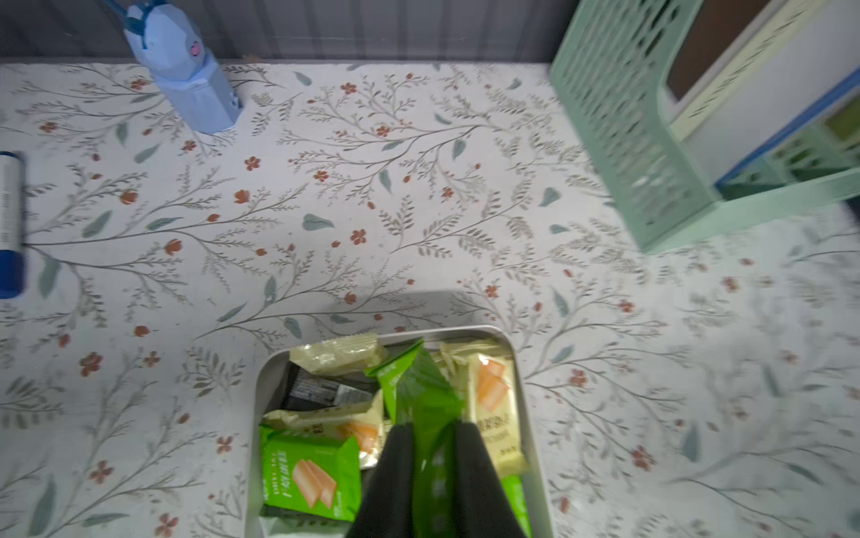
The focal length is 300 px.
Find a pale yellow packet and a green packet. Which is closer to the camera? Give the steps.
Pale yellow packet: pixel (485, 355), depth ≈ 21.4 cm
Green packet: pixel (311, 475), depth ≈ 18.9 cm
Comparison: 18.9 < 21.4
Answer: green packet
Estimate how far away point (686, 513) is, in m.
0.24
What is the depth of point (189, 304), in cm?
26.8
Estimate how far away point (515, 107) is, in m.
0.39
